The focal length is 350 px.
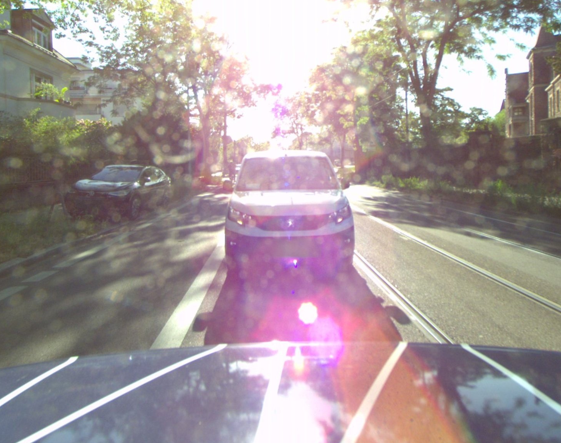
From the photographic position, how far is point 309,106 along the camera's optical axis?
157 ft

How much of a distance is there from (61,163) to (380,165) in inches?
1033

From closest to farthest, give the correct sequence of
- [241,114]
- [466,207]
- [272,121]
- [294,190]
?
[294,190], [466,207], [241,114], [272,121]

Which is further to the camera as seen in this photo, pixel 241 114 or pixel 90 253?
pixel 241 114

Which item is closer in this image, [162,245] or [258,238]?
[258,238]

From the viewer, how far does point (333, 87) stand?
95.3 ft

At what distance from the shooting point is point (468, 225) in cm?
915

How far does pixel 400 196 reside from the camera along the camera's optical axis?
16.4m

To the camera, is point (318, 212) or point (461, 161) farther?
point (461, 161)

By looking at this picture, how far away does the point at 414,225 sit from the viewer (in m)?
9.23

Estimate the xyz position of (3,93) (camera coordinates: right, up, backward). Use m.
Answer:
(-13.92, 6.44, -17.01)

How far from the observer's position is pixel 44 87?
60.4 ft

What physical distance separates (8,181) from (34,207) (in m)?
1.24

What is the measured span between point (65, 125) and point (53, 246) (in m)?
14.2

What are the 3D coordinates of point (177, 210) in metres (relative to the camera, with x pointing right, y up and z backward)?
(-3.94, 0.49, -13.58)

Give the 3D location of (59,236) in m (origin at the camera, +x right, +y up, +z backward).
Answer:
(-4.80, -0.28, -7.84)

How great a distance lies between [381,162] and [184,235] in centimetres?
2700

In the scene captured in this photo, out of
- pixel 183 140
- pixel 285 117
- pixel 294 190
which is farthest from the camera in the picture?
pixel 285 117

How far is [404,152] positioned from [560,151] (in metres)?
14.5

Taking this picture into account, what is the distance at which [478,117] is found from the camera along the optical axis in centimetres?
7260

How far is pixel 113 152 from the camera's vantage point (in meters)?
22.4

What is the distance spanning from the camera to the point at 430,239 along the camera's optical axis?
7578mm

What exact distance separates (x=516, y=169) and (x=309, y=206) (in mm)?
13877
